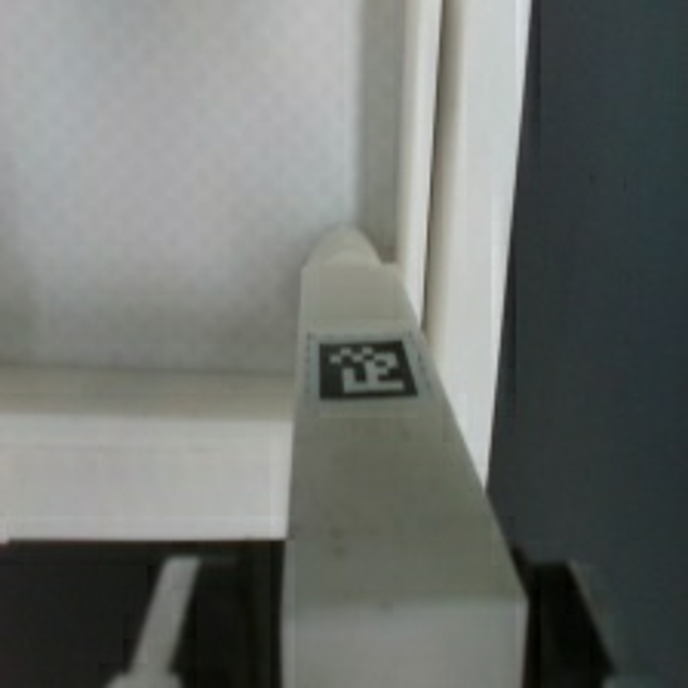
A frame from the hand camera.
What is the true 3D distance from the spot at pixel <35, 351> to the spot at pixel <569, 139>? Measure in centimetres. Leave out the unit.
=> 20.7
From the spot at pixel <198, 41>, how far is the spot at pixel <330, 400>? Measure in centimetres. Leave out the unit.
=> 11.5
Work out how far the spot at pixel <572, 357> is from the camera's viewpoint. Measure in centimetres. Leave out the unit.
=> 20.6
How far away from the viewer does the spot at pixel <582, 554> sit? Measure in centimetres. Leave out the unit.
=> 22.3
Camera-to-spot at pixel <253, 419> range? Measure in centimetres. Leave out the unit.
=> 16.5
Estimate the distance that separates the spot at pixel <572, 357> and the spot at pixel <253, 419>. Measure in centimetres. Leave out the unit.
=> 13.4
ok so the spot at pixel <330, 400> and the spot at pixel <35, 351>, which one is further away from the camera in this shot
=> spot at pixel <35, 351>
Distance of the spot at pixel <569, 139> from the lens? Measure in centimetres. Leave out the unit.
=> 18.9
